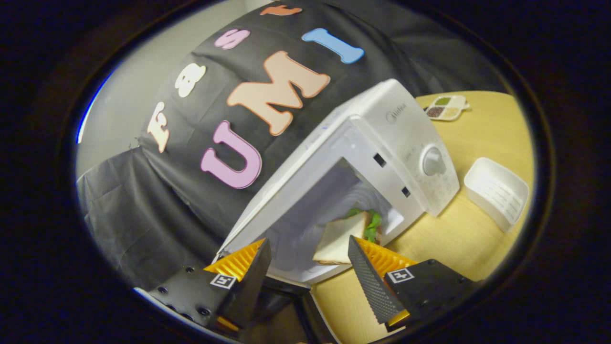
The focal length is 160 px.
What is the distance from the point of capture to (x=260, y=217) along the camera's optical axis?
0.209 m

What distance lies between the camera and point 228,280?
62 mm

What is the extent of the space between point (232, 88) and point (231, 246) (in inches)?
27.08

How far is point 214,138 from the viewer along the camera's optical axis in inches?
24.15

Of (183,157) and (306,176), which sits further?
(183,157)

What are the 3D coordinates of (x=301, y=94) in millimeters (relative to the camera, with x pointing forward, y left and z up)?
(550, 32, 387)

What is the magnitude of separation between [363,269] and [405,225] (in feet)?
0.709

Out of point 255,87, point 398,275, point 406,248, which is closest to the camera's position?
point 398,275

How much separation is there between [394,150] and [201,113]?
801 millimetres

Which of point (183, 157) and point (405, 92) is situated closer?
point (405, 92)

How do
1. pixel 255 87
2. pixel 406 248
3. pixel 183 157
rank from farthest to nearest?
pixel 183 157, pixel 255 87, pixel 406 248

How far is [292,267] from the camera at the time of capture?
1.090 ft

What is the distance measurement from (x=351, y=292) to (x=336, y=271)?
6.8 centimetres

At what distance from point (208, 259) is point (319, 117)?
0.947 m

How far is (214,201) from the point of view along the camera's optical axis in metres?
0.749

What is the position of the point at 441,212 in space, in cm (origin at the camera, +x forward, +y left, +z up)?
(21.4, -25.4, -7.7)

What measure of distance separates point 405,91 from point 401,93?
0.033 ft

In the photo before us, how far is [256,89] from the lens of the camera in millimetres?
525

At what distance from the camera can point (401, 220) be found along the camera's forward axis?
0.248m

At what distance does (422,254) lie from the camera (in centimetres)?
19.1

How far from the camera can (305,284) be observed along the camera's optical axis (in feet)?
1.018

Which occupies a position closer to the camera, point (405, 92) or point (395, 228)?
point (405, 92)

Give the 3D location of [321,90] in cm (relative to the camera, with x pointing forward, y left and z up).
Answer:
(54.6, -4.8, 41.5)
